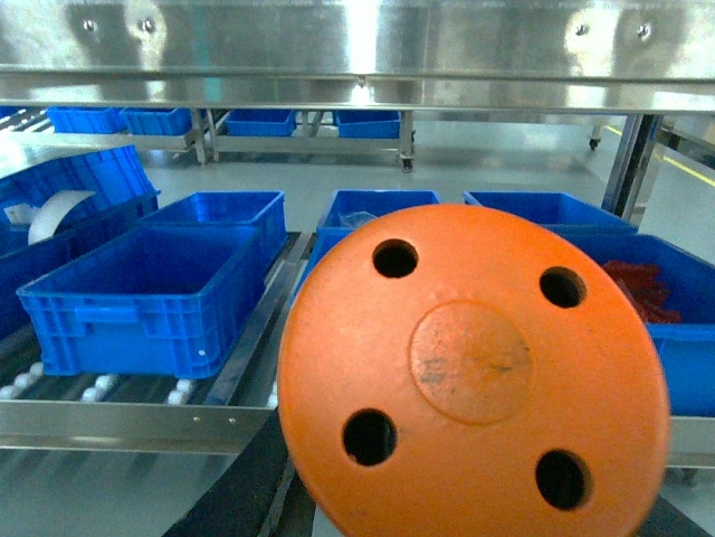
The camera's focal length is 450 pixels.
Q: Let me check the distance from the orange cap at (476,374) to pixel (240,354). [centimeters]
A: Straight line: 80.8 cm.
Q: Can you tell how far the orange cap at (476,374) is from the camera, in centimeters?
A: Somewhere near 7.8 cm.
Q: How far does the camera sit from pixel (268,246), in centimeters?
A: Roughly 127.6 cm.
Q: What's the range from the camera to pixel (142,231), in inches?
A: Around 43.4 in.
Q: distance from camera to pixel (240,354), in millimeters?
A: Pixel (240,354) sits about 835 mm away.
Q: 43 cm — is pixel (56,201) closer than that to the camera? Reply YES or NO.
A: NO
